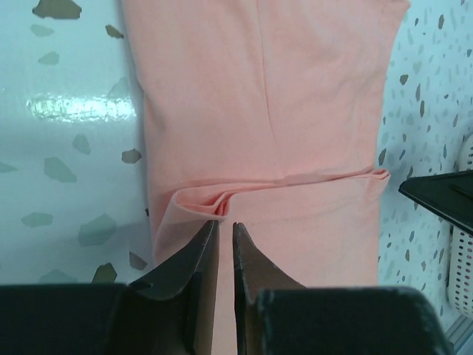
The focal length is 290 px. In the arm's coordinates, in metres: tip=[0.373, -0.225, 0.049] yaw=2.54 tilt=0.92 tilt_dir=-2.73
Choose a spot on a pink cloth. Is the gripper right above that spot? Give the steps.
Pink cloth: at (263, 89)
Spot straight below the gripper: (204, 219)
Error right in the image: about 0.049 m
Error up in the image: about 0.080 m
Image right, in the arm's axes = (cos(yaw), sin(yaw)) = (cos(2.54), sin(2.54)) = (-0.824, 0.566)
Image up, in the arm's axes = (-sin(yaw), cos(yaw)) = (-0.566, -0.824)
Move = error right * image right + error up * image up = 0.049 * (-0.824, 0.566) + 0.080 * (-0.566, -0.824) = (-0.086, -0.038) m
Goal = tip + move = (0.373, -0.225) + (-0.086, -0.038) = (0.287, -0.263) m
Length of the move = sqrt((-0.086)^2 + (-0.038)^2) = 0.094 m
Lined up (within 0.02 m)? 0.094 >= 0.02, so no
